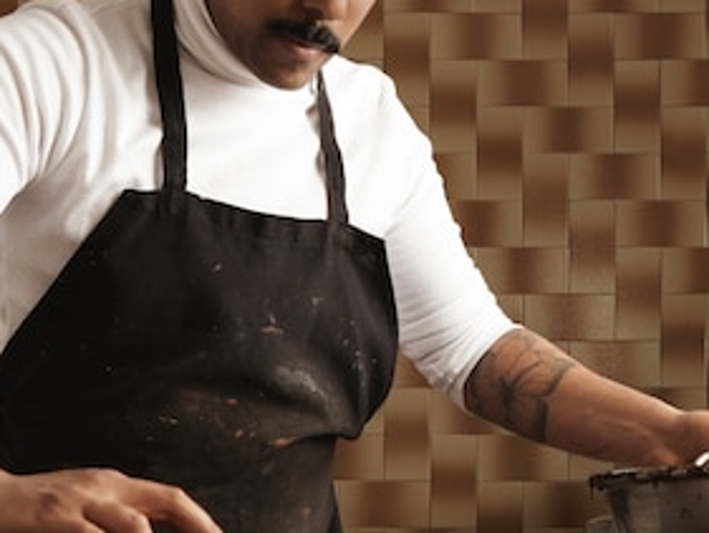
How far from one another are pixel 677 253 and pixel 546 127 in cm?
34

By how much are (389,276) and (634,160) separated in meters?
1.43

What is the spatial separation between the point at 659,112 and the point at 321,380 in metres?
1.64

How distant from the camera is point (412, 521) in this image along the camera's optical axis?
3427 mm

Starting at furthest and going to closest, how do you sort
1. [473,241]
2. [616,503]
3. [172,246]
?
[473,241], [172,246], [616,503]

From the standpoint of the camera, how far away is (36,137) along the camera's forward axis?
1.86m

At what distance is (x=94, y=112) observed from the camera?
6.26 feet

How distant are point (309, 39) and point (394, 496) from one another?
1.67 metres

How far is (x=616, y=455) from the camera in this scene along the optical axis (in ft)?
6.16

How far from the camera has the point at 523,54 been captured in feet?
11.4

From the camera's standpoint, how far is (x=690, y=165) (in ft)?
11.3

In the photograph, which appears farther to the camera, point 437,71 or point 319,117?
point 437,71

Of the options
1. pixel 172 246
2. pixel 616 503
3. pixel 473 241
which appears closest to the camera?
pixel 616 503

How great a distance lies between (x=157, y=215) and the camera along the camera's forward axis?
1922mm

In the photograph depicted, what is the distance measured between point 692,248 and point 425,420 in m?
0.60

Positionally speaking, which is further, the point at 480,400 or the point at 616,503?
the point at 480,400

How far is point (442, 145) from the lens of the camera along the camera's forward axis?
11.4ft

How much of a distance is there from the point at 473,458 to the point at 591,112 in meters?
0.69

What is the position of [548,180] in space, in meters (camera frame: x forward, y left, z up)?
(3.47, -0.37, 0.16)

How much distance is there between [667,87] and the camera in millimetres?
3473

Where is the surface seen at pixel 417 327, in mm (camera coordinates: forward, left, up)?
(2176, -75, -72)

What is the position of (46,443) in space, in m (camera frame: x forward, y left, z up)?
(1.93, 0.32, -0.19)

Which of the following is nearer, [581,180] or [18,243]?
[18,243]
